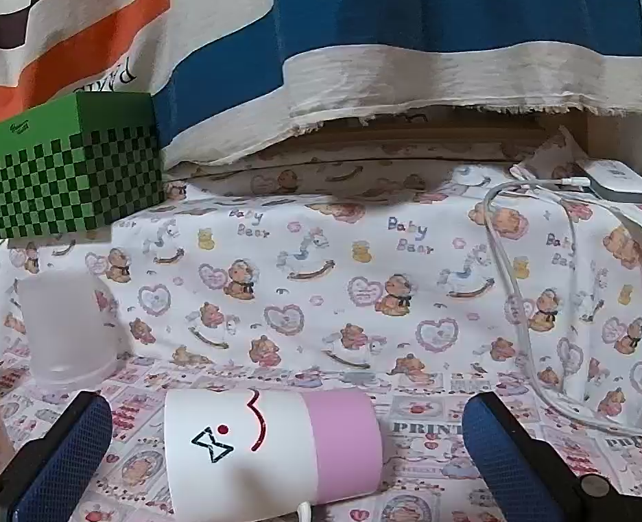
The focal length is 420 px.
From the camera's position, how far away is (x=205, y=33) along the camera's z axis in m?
0.327

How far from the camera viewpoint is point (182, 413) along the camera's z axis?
186 millimetres

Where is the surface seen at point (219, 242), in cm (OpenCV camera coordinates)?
(-8.6, -1.6, 35.4)

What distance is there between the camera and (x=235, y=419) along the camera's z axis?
18.9cm

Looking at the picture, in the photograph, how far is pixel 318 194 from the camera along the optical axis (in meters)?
0.431

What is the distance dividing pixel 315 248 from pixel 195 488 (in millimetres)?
217

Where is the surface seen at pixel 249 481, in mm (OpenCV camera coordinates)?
(-32, 102, 175)

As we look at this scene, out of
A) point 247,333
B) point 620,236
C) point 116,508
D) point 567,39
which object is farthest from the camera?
point 247,333

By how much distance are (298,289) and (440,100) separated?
20.0cm

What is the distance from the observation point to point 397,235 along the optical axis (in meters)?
0.324

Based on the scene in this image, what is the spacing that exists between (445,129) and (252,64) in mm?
220

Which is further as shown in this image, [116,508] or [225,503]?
[116,508]

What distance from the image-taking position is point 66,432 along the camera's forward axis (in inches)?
3.09

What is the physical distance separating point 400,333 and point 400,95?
0.635 feet

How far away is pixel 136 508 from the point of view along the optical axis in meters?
0.206

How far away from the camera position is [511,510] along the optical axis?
7.5 cm

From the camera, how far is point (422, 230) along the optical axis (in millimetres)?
320

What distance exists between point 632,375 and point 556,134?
252 millimetres

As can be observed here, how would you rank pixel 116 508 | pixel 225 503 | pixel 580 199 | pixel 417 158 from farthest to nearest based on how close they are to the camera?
pixel 417 158
pixel 580 199
pixel 116 508
pixel 225 503

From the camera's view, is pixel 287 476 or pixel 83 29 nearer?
pixel 287 476

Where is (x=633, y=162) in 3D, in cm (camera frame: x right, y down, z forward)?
(32.2, -10.1, 33.6)

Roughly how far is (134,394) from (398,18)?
14.68 inches

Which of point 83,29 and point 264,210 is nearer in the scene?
point 264,210
